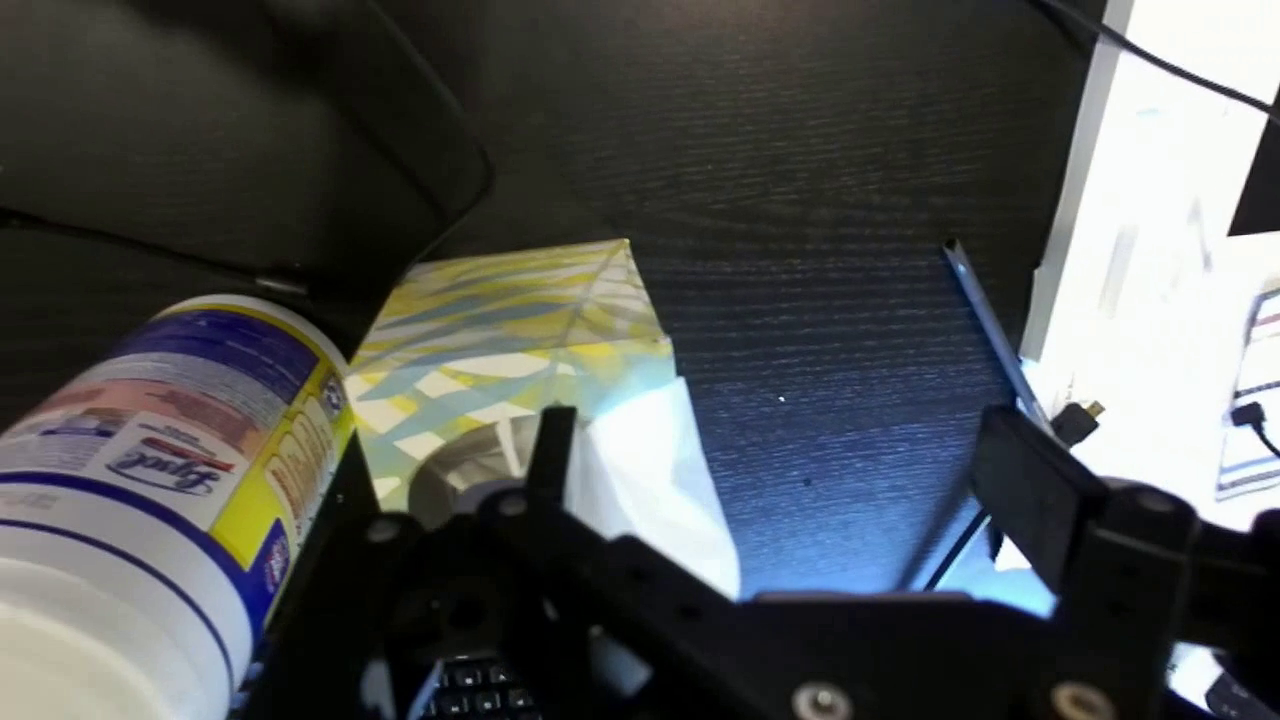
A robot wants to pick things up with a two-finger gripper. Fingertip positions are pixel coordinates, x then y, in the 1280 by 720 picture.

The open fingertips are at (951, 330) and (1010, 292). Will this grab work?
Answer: Yes

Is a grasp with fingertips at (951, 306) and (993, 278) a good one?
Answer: Yes

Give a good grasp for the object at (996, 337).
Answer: [[962, 335], [1011, 304]]

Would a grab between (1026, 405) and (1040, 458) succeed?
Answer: No

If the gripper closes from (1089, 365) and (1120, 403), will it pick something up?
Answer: No

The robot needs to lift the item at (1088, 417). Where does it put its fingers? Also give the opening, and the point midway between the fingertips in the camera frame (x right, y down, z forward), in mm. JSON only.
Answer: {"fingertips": [[1047, 458], [1101, 362]], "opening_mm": 68, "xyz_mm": [263, 31, 450]}

